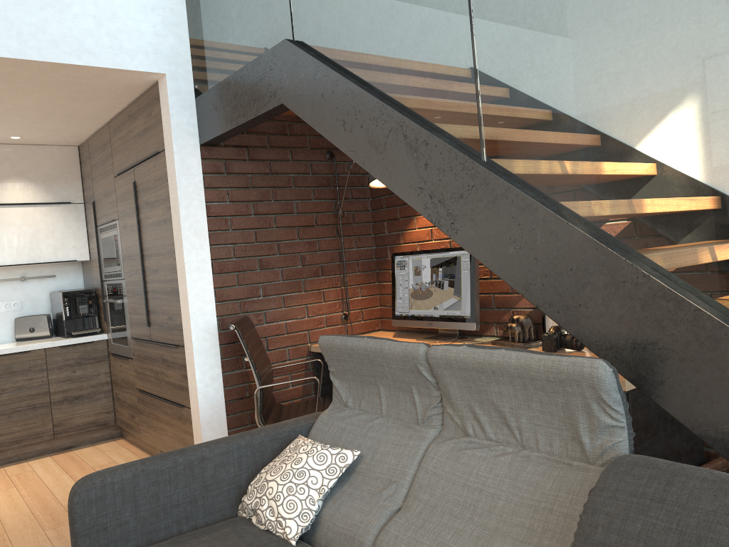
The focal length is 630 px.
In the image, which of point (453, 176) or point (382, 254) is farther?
point (382, 254)

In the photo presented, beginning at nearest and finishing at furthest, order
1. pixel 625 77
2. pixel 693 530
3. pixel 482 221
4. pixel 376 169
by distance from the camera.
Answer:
pixel 693 530 → pixel 625 77 → pixel 482 221 → pixel 376 169

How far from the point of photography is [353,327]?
13.9 feet

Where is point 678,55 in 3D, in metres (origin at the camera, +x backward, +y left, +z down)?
(-1.49, -0.74, -0.51)

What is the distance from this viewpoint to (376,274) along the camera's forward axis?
438 cm

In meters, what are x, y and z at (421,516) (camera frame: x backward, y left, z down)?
(-1.83, -0.17, 0.70)

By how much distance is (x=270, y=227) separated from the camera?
391cm

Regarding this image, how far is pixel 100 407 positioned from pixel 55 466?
2.05 feet

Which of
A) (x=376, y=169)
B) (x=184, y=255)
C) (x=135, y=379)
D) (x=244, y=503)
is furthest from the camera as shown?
(x=135, y=379)

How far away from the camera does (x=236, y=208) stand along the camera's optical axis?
3.77 m

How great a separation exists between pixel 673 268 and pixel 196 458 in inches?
65.0

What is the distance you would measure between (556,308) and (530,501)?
20.7 inches

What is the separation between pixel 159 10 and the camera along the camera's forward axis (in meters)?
3.52

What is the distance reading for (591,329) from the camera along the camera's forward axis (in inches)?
66.6

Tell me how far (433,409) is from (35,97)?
3152mm

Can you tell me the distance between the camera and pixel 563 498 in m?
1.57

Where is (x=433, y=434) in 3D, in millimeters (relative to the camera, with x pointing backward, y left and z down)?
(-2042, -222, 519)

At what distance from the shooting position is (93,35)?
10.9 feet

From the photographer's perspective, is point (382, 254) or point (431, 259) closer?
point (431, 259)

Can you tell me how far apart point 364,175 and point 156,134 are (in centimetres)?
139

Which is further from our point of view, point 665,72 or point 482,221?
point 482,221

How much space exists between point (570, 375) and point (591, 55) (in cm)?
84

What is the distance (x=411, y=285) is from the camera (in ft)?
12.6
